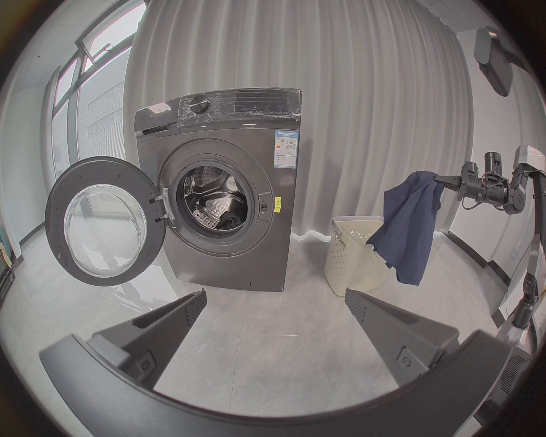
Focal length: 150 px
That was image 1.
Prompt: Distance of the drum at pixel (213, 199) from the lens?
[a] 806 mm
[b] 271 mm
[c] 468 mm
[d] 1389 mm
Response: a

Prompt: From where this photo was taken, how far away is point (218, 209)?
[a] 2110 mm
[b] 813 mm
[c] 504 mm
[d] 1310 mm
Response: b

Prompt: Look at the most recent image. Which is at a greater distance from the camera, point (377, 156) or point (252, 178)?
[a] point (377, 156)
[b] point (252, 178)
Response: a

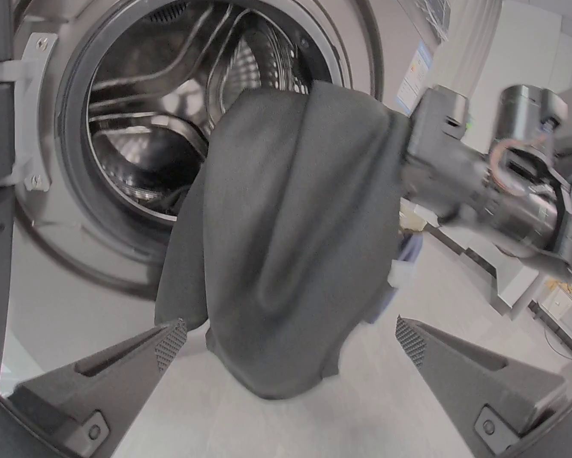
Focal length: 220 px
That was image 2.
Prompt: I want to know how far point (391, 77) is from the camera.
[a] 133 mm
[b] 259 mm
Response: b

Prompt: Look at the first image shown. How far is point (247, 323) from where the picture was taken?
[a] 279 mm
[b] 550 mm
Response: b

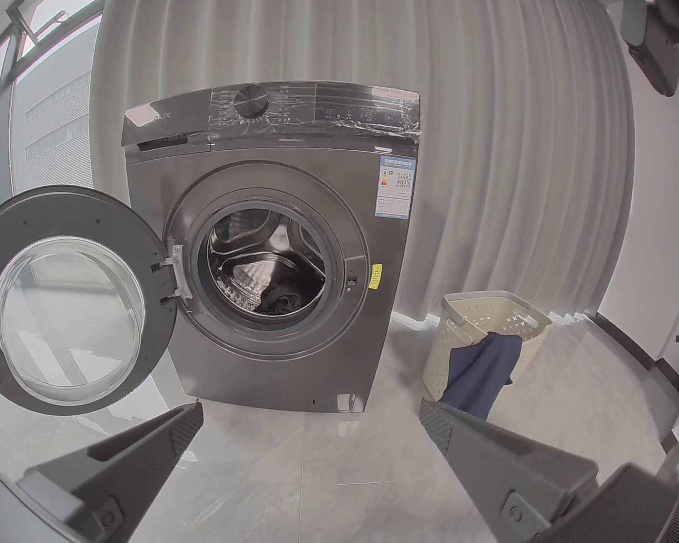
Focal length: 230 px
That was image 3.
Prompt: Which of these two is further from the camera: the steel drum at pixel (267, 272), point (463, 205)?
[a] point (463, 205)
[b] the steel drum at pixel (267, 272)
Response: a

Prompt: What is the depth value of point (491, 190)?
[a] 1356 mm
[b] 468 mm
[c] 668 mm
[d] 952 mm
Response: d

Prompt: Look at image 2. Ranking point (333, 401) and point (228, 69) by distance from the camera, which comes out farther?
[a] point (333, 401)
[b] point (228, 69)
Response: a

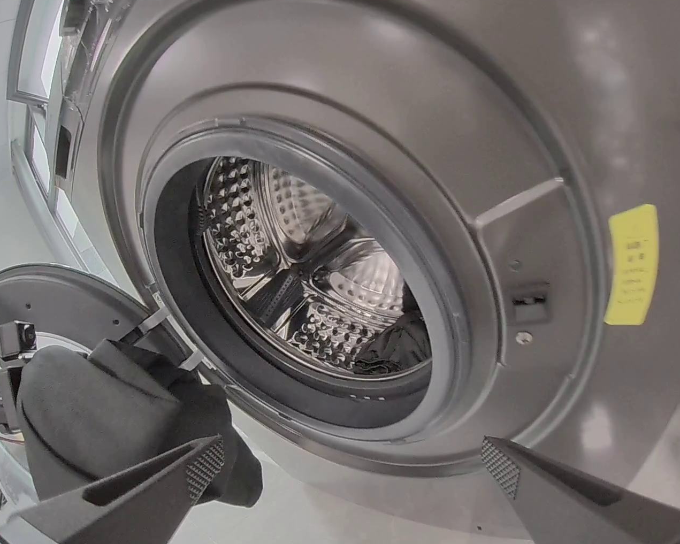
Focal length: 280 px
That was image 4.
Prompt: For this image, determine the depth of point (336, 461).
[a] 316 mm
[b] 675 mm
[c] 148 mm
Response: a

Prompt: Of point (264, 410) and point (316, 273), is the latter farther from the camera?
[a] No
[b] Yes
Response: b

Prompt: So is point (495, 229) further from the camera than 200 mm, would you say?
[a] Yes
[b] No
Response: b

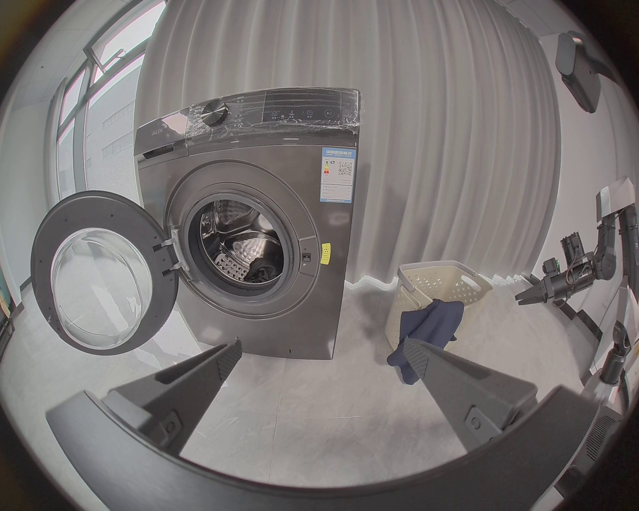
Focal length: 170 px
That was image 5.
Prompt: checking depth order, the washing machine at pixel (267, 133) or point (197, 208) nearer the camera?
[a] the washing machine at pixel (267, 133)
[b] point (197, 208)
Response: a

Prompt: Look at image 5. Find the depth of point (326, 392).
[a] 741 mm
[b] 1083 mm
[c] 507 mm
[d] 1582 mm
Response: c

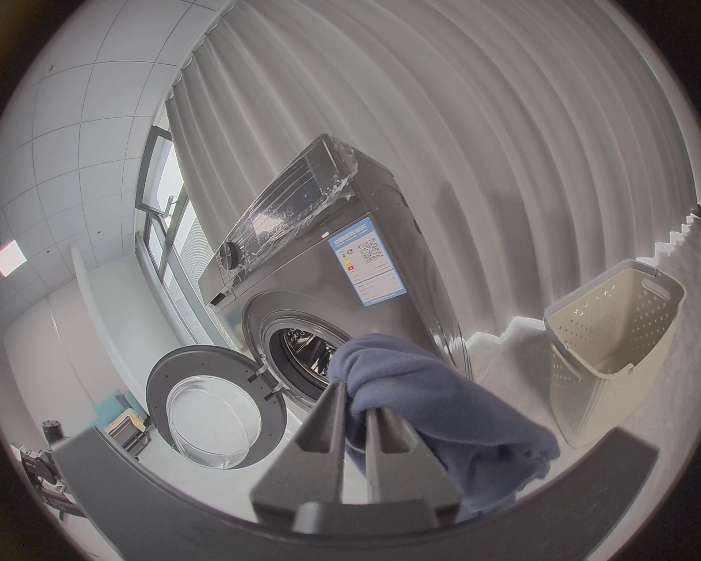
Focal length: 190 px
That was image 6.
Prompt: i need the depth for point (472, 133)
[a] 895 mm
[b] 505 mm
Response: b

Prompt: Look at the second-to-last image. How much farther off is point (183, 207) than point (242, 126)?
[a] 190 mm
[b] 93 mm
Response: b

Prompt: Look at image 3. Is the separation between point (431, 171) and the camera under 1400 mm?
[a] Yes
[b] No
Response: a

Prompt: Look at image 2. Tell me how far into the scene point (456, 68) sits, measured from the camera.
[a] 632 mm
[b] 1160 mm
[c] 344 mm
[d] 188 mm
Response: b

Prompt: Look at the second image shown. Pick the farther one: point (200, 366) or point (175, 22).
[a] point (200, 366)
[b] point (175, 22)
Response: a

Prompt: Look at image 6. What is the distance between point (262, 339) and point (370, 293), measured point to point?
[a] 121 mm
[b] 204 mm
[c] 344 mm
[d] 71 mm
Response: c

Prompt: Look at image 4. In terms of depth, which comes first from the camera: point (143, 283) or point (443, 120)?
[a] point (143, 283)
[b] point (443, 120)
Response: b

